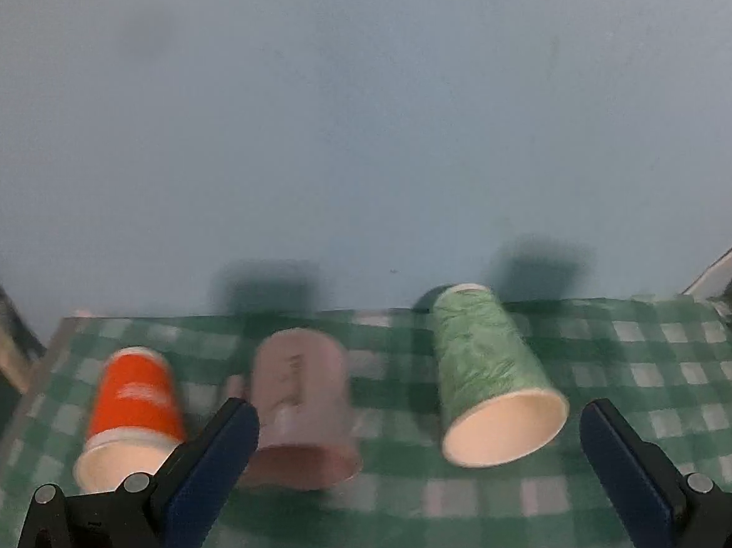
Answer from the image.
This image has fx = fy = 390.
Q1. how far the orange paper cup at (136, 426) from the green patterned paper cup at (490, 429)
Give it in m.
A1. 0.25

Q2. how wide the green patterned paper cup at (490, 429) is? Give it in m.
A2. 0.07

